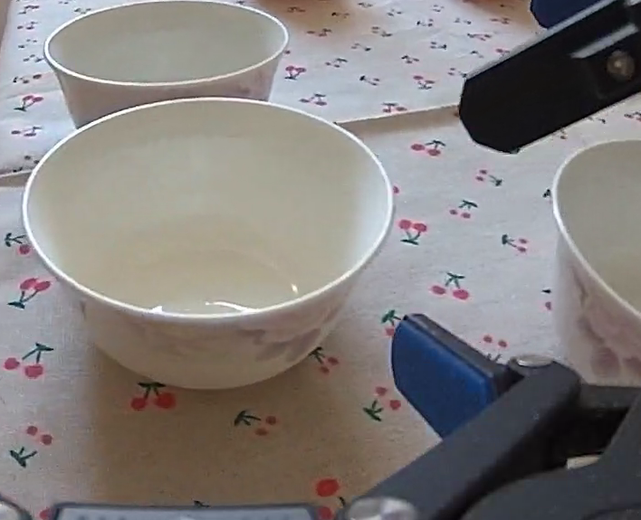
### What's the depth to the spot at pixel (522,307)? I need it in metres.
~0.248 m

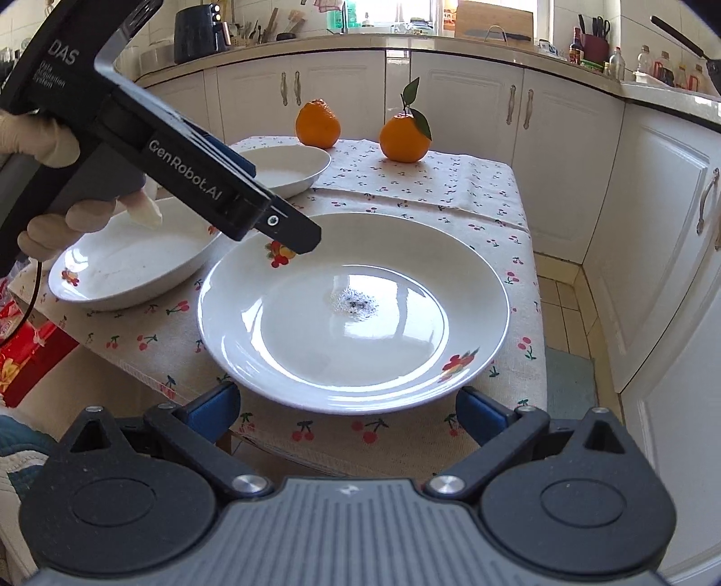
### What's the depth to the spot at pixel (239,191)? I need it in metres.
~0.110 m

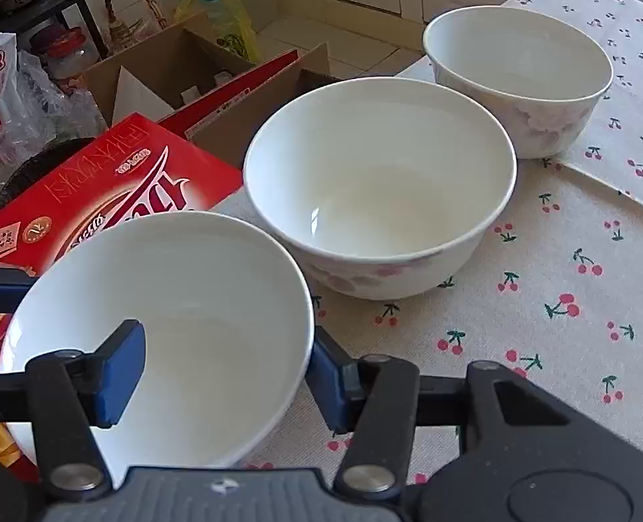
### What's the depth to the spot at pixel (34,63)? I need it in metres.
~0.885 m

